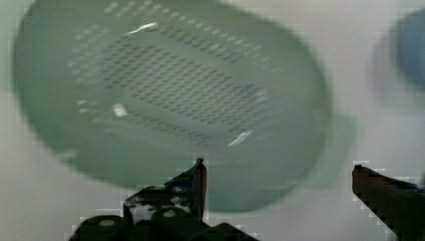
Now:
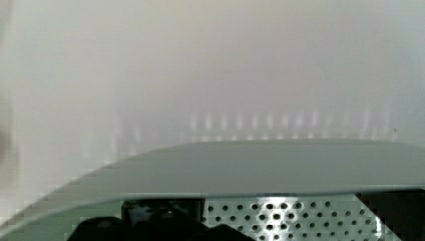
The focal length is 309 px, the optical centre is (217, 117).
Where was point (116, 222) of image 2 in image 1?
on the gripper
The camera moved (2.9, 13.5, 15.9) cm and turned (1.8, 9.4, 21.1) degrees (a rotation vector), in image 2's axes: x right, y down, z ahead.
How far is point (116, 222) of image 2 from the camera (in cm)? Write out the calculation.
In image 1: it moves with the camera, so can't triangulate
Depth ≈ 9.7 cm
